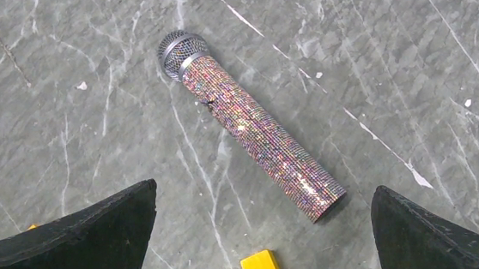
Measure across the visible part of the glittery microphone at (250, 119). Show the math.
Actual span ≈ 3.7 cm
Edge pixels: (233, 136), (263, 108)
Apparent span = √((263 − 233)² + (136 − 108)²) = 41 px
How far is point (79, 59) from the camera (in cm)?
41.9
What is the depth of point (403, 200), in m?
0.124
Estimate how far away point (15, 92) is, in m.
0.417
